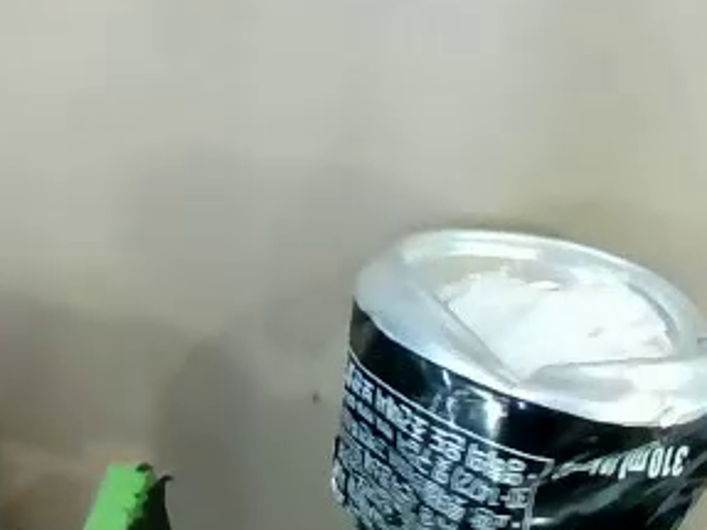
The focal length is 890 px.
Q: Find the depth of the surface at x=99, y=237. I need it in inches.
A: about 6.5 in
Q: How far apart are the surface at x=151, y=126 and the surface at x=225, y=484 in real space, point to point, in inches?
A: about 2.9 in
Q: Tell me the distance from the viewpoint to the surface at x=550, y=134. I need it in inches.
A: about 5.8 in
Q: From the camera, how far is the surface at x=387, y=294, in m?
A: about 0.111 m
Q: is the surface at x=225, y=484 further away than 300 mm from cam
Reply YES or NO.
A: NO
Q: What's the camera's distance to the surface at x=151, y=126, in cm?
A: about 15.6 cm
